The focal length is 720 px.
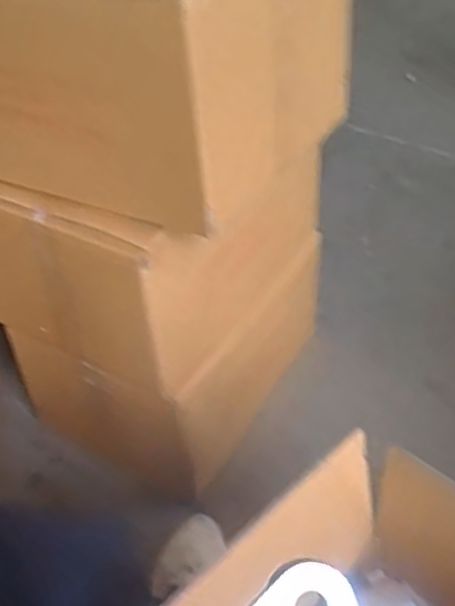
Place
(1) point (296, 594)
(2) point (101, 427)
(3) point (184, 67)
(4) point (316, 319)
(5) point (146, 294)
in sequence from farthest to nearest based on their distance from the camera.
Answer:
(4) point (316, 319) > (2) point (101, 427) > (5) point (146, 294) > (3) point (184, 67) > (1) point (296, 594)

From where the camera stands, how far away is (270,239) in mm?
871

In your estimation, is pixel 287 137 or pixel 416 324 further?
pixel 416 324

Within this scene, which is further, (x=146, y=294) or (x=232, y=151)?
(x=146, y=294)

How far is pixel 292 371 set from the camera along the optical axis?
104.3 centimetres

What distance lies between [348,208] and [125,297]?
28.53 inches

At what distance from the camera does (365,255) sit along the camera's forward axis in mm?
1272

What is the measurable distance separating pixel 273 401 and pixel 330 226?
0.423 m

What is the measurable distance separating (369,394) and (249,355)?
208 mm

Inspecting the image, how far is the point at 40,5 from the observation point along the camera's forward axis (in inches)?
23.79

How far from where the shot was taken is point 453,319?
1.196 meters

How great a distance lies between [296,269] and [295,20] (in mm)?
399

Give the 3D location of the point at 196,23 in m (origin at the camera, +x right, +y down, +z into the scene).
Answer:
(-0.023, -0.203, 0.533)

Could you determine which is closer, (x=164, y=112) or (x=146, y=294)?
(x=164, y=112)

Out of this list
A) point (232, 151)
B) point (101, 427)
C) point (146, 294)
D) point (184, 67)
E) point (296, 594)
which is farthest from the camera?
point (101, 427)

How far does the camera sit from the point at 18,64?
25.83 inches

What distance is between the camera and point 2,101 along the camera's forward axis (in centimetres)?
69.7

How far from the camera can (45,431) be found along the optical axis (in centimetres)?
101.6

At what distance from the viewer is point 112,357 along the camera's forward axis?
2.666 ft

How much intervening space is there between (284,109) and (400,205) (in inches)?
29.42

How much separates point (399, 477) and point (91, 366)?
15.78 inches

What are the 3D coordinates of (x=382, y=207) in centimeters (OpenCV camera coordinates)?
(28.7, -17.7, 136.6)

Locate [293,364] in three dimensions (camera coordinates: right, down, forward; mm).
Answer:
(95, 89, 1054)
